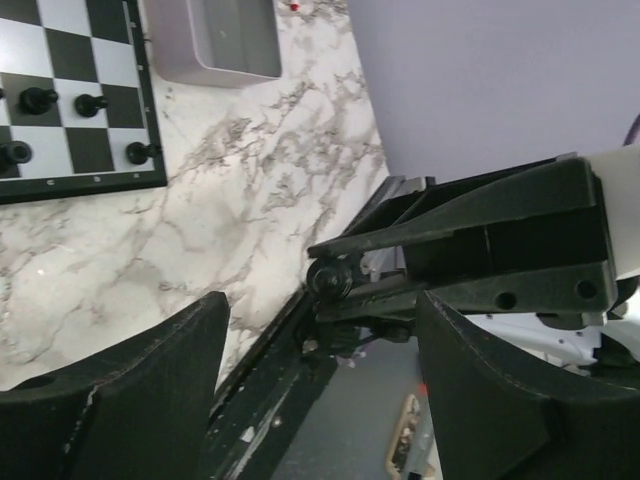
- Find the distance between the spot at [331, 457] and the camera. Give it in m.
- 0.606 m
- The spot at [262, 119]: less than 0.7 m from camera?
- yes
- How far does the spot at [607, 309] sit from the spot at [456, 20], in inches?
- 22.6 in
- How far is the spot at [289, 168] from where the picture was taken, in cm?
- 53.4 cm
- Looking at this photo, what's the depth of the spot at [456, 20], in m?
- 0.621 m
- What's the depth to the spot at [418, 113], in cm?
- 72.5 cm
